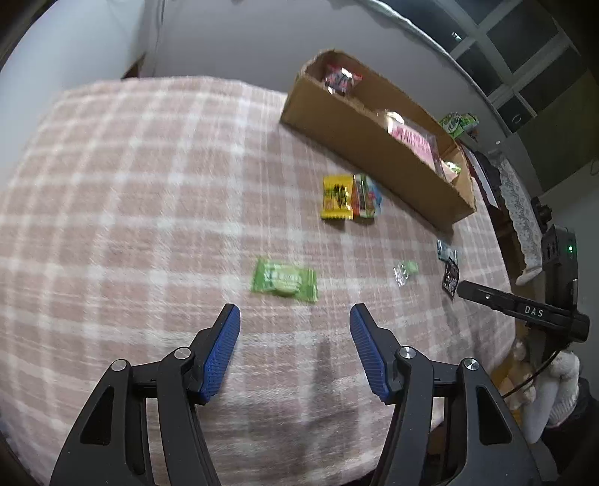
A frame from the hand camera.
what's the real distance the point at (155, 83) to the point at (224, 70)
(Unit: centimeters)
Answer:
48.2 centimeters
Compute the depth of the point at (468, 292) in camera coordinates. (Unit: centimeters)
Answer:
18.7 centimeters
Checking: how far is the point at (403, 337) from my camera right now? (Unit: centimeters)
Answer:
18.4 centimeters
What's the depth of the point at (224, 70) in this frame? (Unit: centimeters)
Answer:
51.2 centimeters
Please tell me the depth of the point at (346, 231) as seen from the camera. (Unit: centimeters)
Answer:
20.2 centimeters
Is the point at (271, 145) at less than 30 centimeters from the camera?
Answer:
yep
